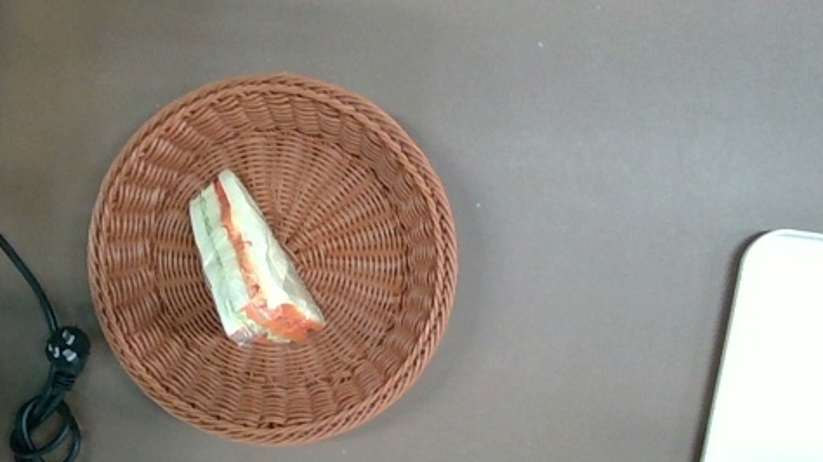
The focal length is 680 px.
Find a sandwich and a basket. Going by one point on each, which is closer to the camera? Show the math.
Sandwich: at (254, 263), depth ≈ 48.3 cm
Basket: at (384, 207), depth ≈ 56.8 cm
Compare the depths: 48.3 < 56.8
Closer: sandwich
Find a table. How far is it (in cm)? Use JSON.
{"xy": [610, 84], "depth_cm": 56.4}
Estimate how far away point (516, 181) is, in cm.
57.5
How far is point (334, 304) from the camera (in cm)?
58.1
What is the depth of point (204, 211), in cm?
53.6
